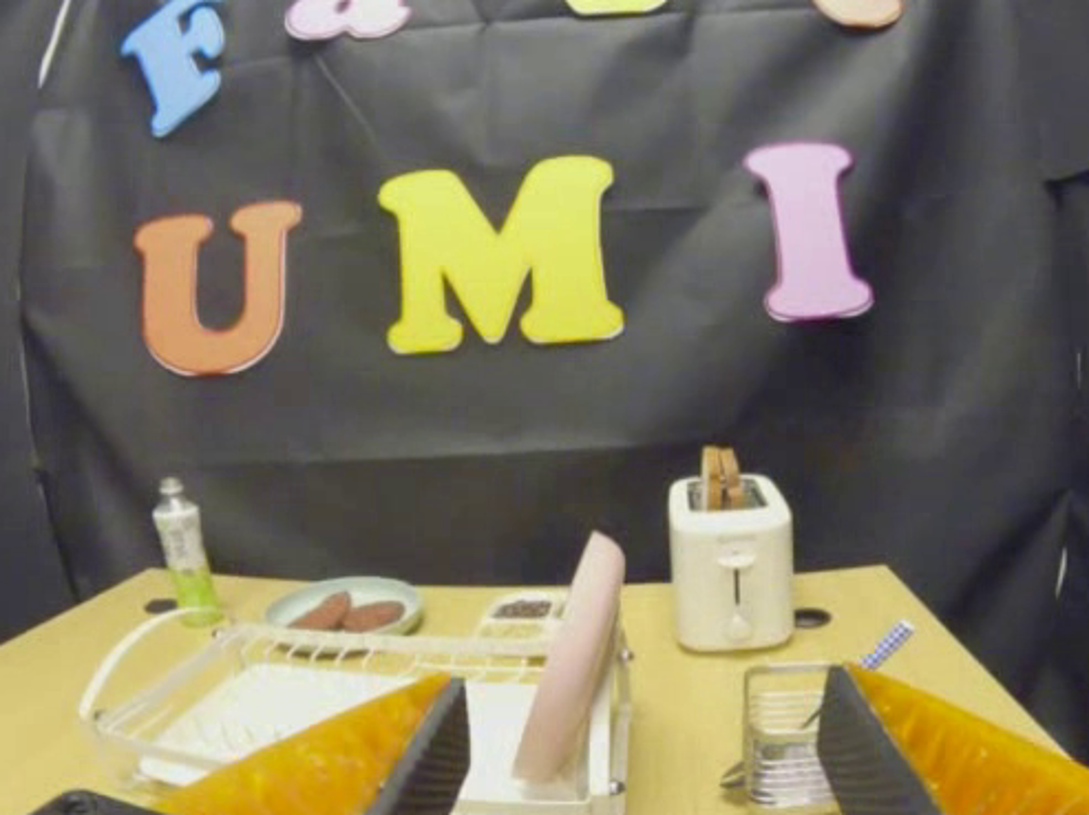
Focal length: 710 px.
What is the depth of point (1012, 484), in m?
1.00
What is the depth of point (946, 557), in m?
1.02
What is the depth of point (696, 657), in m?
0.67
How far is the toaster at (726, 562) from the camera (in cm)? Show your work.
Physical span ≈ 12.0 cm
Endpoints: (669, 565), (791, 559)
Span in the image = √((791 − 669)² + (565 − 559)²) = 122 px
Distance from the camera = focal length × physical span / span in the image = 710 × 12.0 / 122 = 69.8 cm
